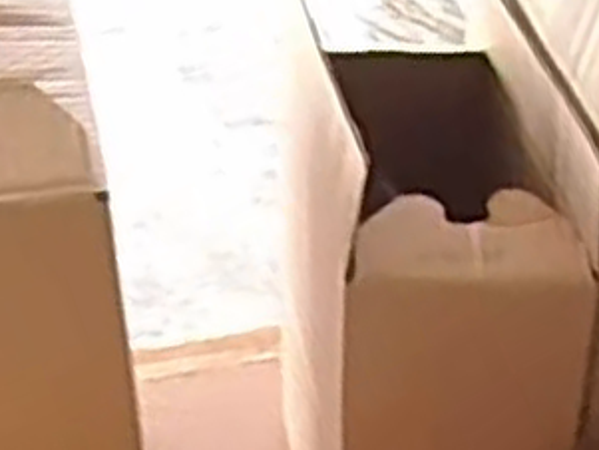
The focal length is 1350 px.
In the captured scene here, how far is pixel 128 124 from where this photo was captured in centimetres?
274.5

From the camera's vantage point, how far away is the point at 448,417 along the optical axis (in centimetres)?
59.9

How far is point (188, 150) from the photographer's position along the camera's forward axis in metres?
2.607

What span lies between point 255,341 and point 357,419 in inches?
13.15

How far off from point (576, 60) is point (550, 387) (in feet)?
0.472

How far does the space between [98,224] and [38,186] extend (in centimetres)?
2.5

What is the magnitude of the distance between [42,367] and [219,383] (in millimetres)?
349

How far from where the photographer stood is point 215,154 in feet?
8.377

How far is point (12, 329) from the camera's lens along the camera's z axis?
0.527 metres

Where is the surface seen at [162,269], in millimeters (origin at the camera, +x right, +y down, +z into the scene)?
(-245, 81, 2455)

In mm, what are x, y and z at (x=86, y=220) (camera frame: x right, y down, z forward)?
(-78, -2, 507)

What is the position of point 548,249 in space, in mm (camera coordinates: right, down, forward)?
(104, 10, 554)

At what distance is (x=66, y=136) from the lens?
520 mm

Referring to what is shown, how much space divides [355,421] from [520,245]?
111 mm

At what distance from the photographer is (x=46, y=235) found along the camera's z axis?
1.659 feet

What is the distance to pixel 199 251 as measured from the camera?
2.464 m
